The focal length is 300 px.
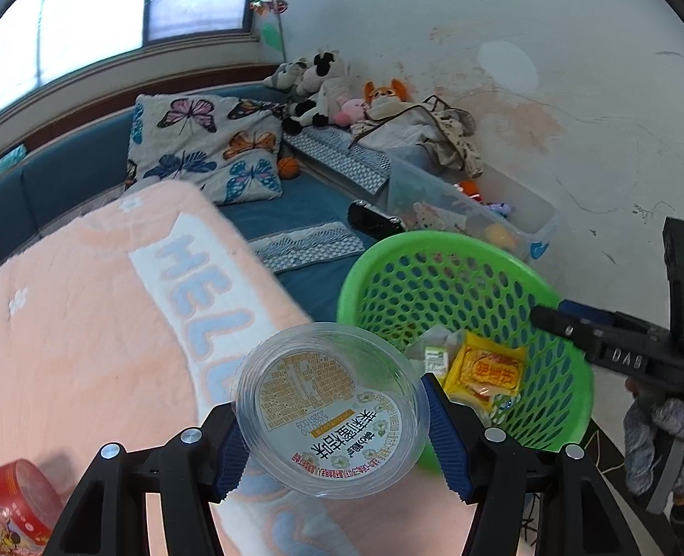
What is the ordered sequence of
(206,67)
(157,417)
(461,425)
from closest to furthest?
(461,425)
(157,417)
(206,67)

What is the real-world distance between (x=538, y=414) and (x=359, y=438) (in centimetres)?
27.1

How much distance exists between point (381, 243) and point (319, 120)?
91.6 cm

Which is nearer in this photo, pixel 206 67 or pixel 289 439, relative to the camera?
pixel 289 439

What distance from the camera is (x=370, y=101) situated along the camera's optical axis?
3.005 feet

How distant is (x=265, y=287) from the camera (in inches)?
9.91

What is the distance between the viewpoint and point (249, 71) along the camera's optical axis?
1151mm

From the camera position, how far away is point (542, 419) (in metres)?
0.228

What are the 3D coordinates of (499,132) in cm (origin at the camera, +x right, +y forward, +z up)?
(45.7, 69.9, 43.6)

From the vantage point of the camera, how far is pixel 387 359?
11.5 centimetres

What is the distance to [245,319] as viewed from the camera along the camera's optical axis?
0.224 m

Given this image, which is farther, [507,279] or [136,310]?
[507,279]

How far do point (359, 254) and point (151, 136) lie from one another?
80.2 centimetres

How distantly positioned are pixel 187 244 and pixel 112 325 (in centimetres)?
12.0

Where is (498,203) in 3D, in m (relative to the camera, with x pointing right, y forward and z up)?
(0.472, 0.786, 0.235)

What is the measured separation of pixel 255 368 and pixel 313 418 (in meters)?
0.028

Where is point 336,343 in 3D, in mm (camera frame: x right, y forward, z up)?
(-2, 117, -26)

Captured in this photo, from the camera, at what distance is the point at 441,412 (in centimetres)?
8.8

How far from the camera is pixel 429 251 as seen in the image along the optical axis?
32.2 centimetres

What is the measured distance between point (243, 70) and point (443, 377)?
1534 mm

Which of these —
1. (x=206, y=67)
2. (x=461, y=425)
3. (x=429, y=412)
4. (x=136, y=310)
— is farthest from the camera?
(x=206, y=67)

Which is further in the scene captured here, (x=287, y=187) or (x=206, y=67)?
(x=206, y=67)

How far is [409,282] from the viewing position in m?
0.342
